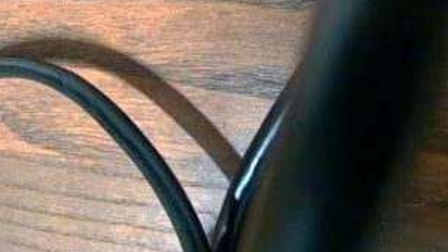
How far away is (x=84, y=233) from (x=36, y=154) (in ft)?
0.072

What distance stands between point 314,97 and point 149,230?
5.0 cm

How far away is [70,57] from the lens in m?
0.100

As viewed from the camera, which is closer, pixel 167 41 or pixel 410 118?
pixel 410 118

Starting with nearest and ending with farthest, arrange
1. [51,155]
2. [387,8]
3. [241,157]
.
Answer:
[387,8], [241,157], [51,155]

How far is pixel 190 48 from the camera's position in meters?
0.086

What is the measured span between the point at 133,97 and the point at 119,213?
2.8cm

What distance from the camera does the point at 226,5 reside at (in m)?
0.080

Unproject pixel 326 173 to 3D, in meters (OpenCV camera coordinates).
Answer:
(0.015, 0.007, 0.073)

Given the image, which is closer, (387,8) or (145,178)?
(387,8)

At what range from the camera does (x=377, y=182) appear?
7.1 cm

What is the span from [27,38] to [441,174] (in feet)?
0.281

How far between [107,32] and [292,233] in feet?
0.168

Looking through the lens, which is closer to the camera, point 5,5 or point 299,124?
point 299,124

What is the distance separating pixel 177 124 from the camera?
0.299 feet

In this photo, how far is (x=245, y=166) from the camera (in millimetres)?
85

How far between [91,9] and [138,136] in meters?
0.027

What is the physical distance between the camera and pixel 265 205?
0.080 metres

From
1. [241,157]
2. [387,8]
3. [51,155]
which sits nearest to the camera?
[387,8]

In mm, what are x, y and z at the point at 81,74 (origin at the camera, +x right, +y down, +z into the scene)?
(-30, -10, 100)

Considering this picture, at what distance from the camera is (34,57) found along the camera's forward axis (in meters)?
0.105

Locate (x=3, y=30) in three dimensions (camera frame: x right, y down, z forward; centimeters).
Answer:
(-5.0, -2.1, 10.7)

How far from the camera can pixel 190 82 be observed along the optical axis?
0.087 metres
